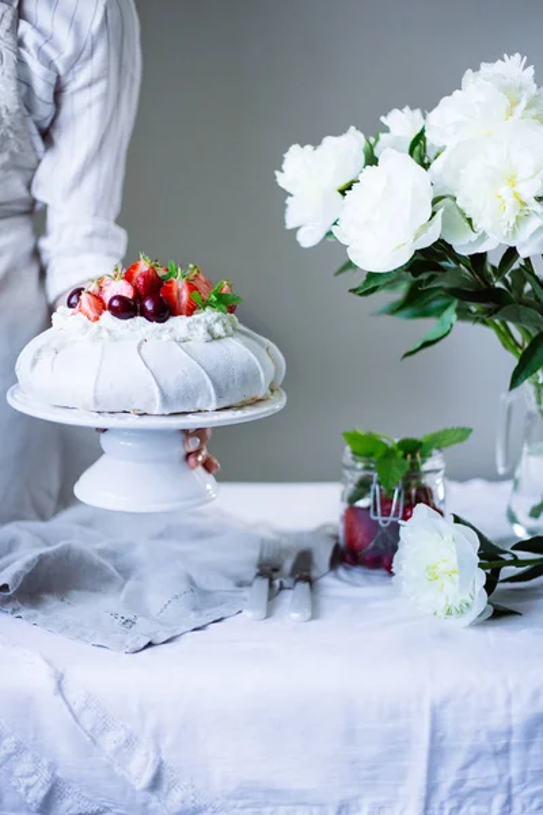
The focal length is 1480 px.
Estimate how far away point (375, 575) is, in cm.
157.0
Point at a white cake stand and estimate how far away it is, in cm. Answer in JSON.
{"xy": [143, 453], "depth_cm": 147.5}
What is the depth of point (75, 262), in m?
1.691
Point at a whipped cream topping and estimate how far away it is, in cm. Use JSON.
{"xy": [144, 328], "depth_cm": 145.3}
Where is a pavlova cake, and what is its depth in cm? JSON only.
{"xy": [150, 345], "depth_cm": 143.5}
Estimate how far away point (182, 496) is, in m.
1.465
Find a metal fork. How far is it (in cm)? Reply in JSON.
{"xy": [264, 579], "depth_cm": 153.2}
